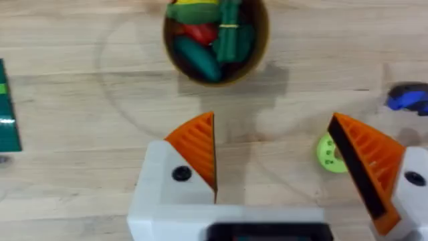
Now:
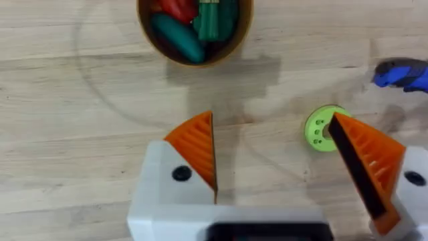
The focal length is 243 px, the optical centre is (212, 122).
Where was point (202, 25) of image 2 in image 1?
[220, 47]
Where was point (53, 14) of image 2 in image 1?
[83, 34]
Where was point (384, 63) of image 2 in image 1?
[397, 87]
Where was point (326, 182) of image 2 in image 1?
[338, 204]
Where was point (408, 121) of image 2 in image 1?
[423, 145]
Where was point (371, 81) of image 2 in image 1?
[384, 104]
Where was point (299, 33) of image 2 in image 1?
[312, 56]
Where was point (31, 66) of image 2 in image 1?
[60, 81]
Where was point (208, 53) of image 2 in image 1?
[225, 73]
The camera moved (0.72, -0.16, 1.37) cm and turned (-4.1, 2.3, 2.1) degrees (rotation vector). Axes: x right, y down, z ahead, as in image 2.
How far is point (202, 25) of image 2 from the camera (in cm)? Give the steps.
In image 1: (220, 47)
Lens distortion: small
Corrected for the turn = (220, 47) rotated by (4.1, -2.3, -2.1) degrees = (207, 27)
Shift in x = 207 - 202 = 5 px, too small to triangulate
Depth: about 31.5 cm
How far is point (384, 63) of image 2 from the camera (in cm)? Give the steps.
In image 1: (397, 87)
Lens distortion: small
Corrected for the turn = (397, 87) rotated by (4.1, -2.3, -2.1) degrees = (383, 64)
Shift in x = 383 - 384 = -1 px, too small to triangulate
Depth: about 42.1 cm
